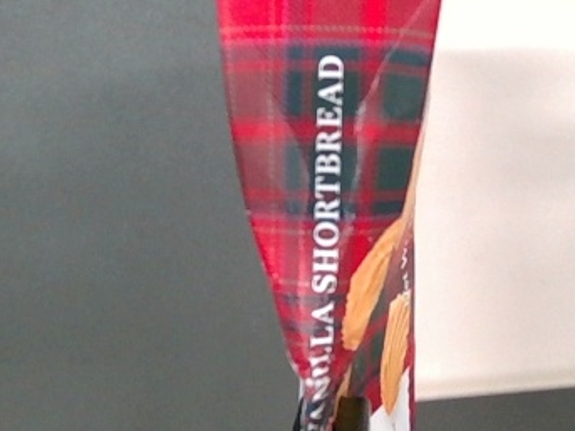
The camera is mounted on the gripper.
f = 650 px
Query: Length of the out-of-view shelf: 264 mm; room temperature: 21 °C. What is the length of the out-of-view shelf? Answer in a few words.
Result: 264 mm
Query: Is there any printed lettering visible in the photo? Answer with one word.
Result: Yes
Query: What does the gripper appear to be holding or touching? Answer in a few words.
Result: a tartan shortbread package
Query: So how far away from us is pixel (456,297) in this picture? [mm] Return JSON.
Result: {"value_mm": 356}
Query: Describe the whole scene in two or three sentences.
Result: A shiny red and dark tartan package of vanilla shortbread runs down the middle of the view, with its white lettering turned sideways and pictures of golden biscuits near its lower edge. Behind it is a plain dark grey surface on the left and a pale, cream-white area on the right. A small dark object is partly visible at the bottom edge.
